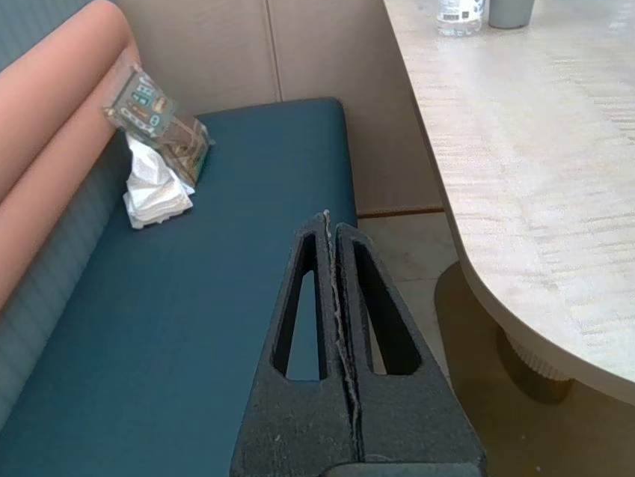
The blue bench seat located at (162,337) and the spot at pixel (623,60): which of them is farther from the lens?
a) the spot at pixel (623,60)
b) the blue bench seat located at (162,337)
b
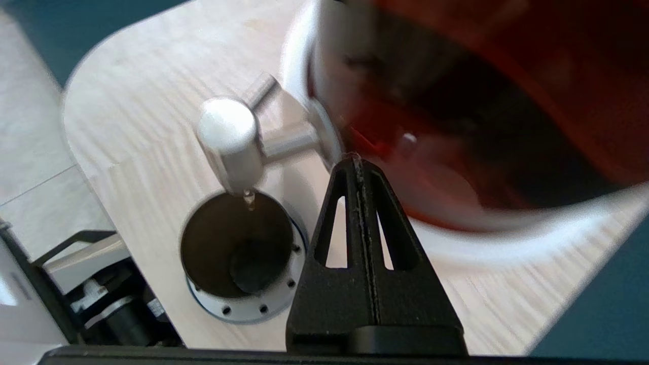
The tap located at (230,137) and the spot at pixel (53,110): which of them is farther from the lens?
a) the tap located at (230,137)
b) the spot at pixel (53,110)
b
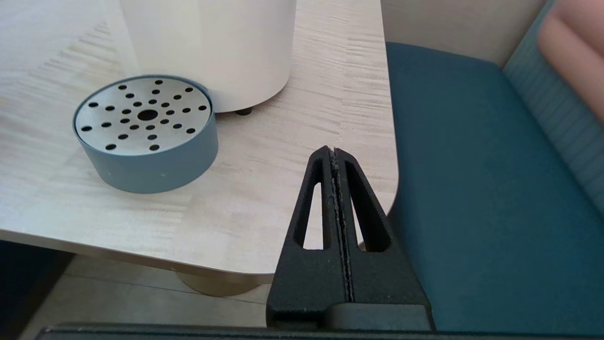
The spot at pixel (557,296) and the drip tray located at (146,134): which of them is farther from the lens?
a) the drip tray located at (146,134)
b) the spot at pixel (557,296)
b
